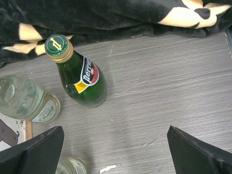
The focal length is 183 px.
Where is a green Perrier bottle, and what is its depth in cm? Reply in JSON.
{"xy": [80, 74], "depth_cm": 23.6}
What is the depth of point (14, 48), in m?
0.391
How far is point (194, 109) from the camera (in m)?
0.346
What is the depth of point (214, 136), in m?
0.334
